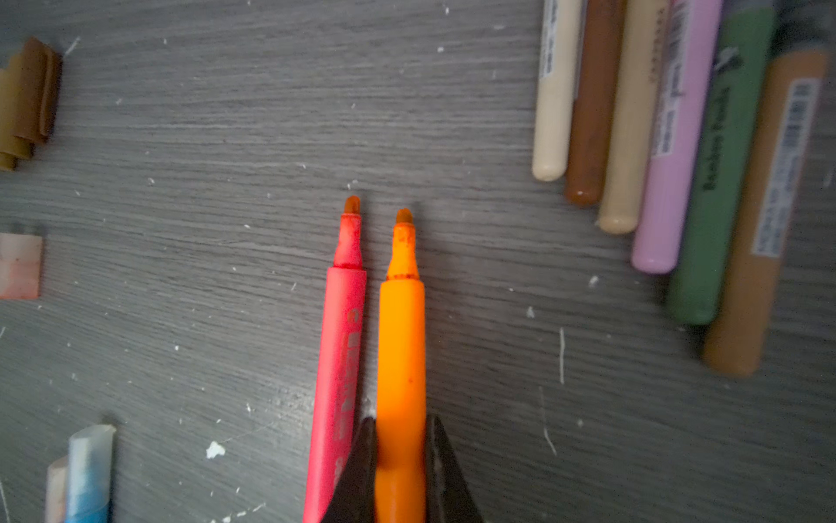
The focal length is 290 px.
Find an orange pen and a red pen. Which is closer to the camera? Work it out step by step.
Orange pen: at (402, 360), depth ≈ 8.5 cm
Red pen: at (346, 275), depth ≈ 10.6 cm
Comparison: 8.5 < 10.6
Closer: orange pen
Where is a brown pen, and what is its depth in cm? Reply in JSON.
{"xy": [602, 28], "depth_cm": 8.9}
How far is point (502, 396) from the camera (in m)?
0.100
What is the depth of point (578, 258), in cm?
9.5
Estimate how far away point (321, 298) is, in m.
0.123
